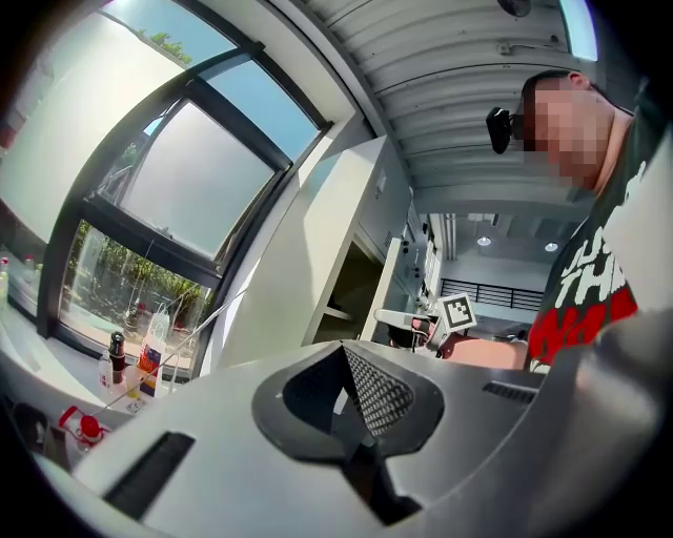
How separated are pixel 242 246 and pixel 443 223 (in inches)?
233.10

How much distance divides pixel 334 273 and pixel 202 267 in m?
0.757

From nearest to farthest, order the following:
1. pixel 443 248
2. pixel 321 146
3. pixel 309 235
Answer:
pixel 309 235
pixel 321 146
pixel 443 248

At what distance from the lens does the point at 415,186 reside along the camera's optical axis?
1.839 m

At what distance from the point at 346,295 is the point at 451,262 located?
25.065 ft

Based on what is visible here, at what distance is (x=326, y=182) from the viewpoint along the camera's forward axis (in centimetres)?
60.5

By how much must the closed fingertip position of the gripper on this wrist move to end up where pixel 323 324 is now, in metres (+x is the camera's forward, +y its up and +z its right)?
(0.543, -0.196, -0.073)

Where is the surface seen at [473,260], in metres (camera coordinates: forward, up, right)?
(5.729, 0.255, 5.910)

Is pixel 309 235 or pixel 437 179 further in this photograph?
pixel 437 179

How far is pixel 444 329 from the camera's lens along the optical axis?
24.1 centimetres

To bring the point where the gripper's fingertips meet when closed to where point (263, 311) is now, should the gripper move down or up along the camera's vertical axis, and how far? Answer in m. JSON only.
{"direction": "down", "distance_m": 0.090}

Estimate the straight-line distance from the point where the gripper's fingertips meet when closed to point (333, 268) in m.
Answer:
0.270

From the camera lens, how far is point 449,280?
6144mm

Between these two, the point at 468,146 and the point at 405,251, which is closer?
the point at 405,251

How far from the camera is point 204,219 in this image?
0.722m

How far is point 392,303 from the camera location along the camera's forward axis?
692mm

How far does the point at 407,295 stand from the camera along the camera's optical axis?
86.2cm

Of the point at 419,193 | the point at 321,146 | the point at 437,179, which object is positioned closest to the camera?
the point at 321,146

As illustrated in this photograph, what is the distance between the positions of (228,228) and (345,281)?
2.508 feet

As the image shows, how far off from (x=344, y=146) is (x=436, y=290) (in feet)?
21.832

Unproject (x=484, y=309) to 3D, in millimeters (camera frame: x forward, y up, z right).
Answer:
(4966, -1764, 5872)

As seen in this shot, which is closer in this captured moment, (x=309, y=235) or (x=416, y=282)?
(x=309, y=235)

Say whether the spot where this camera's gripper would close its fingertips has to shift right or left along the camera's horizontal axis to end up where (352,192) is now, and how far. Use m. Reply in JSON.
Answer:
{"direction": "right", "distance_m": 0.035}

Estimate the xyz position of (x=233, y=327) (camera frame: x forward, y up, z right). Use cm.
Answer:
(54.3, -24.5, -41.6)

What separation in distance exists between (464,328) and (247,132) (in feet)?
4.276

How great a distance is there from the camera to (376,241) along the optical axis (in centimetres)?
52.2

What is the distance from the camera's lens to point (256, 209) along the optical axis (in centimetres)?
84.7
